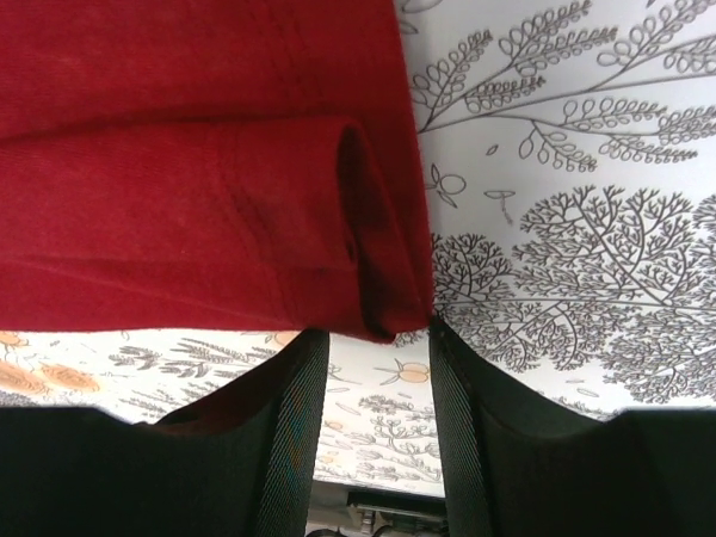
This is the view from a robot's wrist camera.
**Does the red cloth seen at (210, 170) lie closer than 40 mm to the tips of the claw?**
no

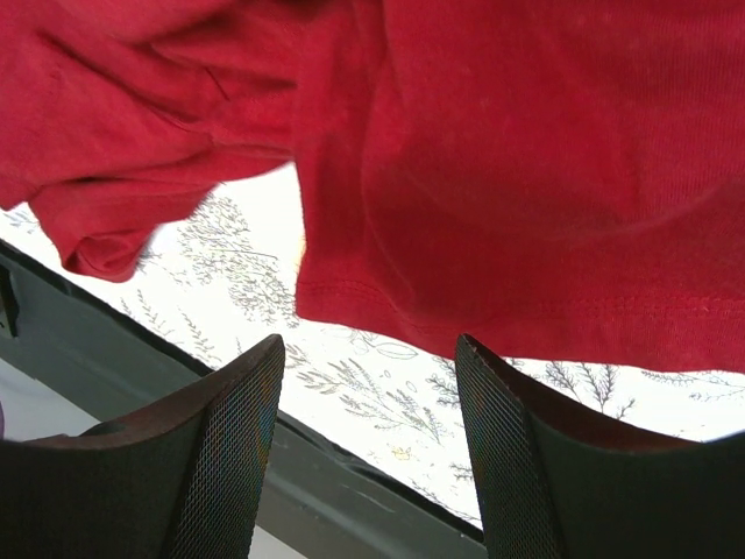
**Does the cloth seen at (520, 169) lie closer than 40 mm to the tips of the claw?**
no

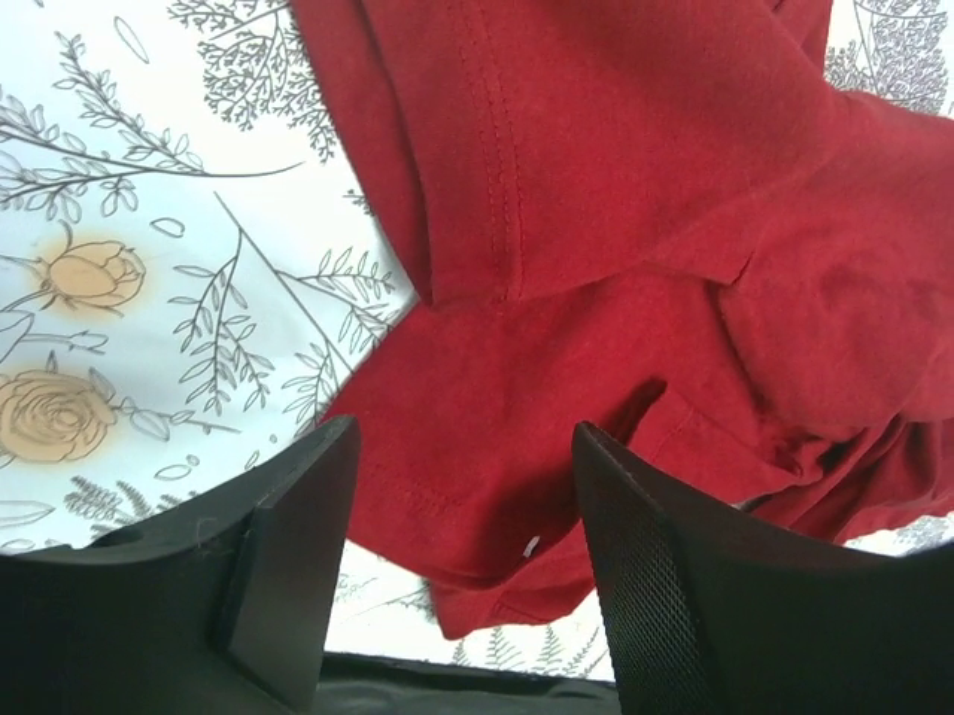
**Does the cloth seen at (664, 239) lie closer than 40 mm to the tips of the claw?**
no

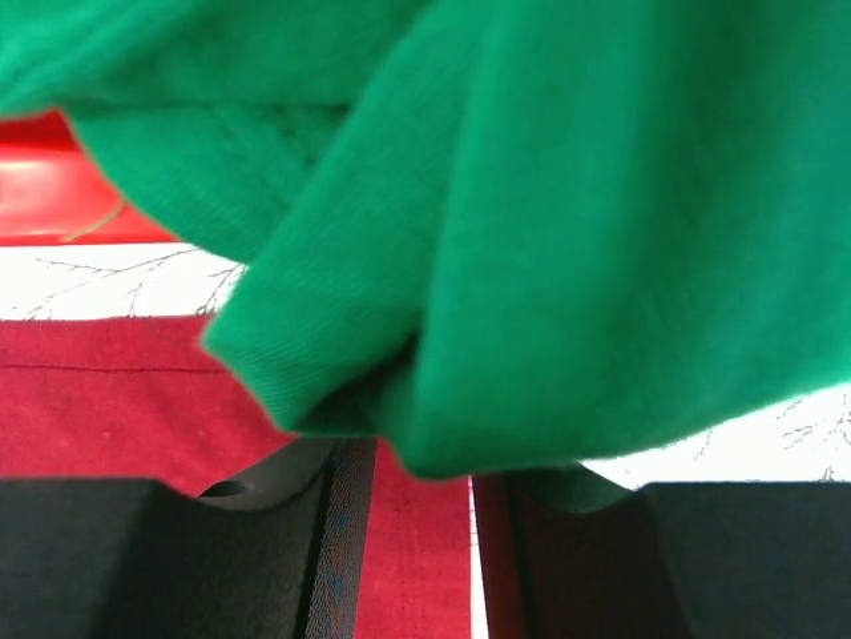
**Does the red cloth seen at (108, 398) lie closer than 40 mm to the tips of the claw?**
no

